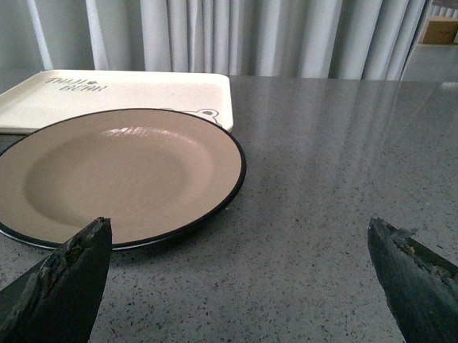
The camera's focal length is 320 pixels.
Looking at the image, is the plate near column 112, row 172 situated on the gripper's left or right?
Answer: left
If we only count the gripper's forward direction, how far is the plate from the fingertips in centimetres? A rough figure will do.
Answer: 20
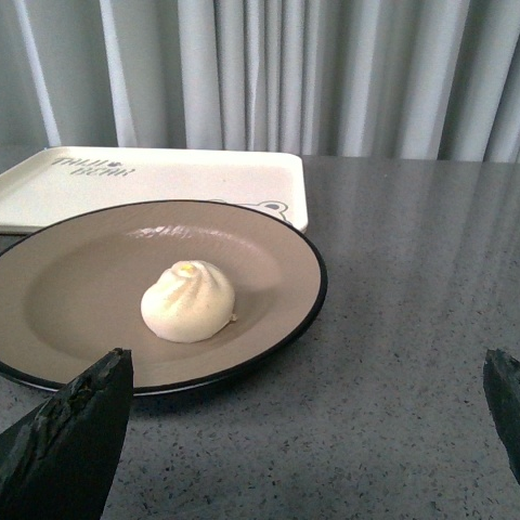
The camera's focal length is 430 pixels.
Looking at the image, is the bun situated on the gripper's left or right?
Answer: left
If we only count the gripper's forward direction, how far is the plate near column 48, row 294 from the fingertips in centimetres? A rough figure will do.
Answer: 16
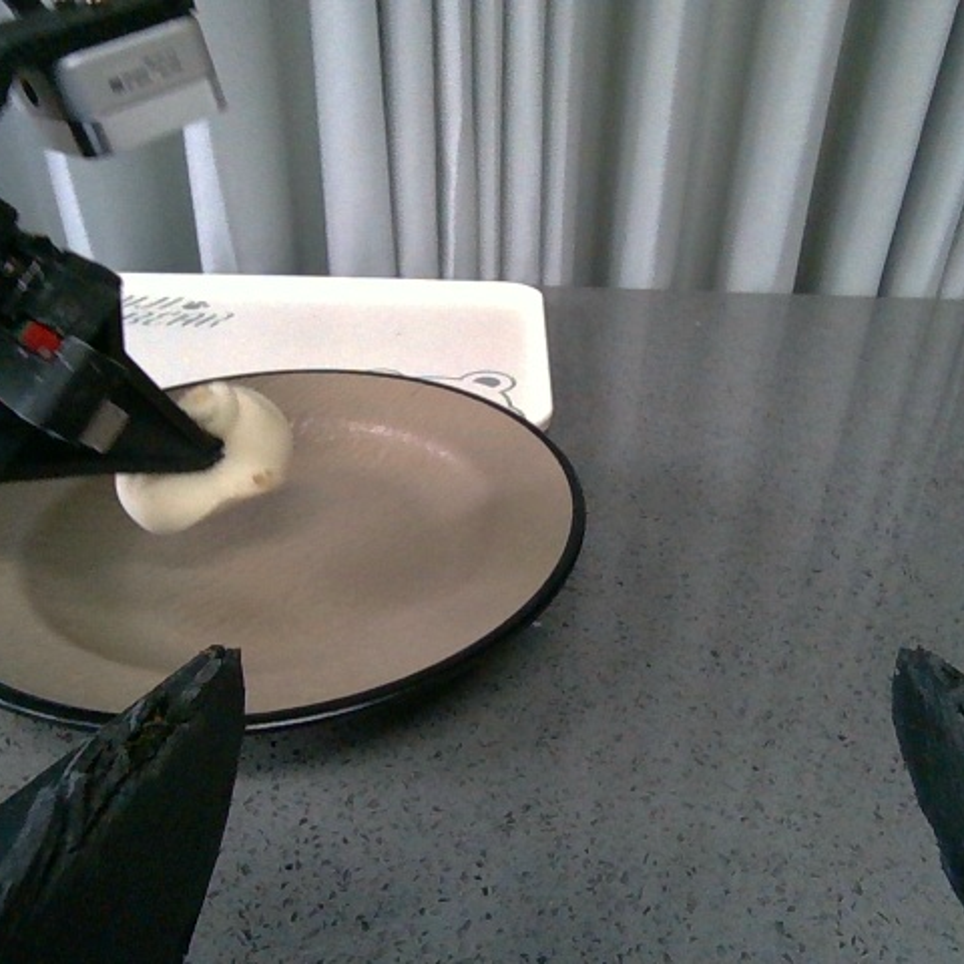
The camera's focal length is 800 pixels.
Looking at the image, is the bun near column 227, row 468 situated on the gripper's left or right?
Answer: left
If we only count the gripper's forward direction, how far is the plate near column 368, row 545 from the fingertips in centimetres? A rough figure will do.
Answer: 19
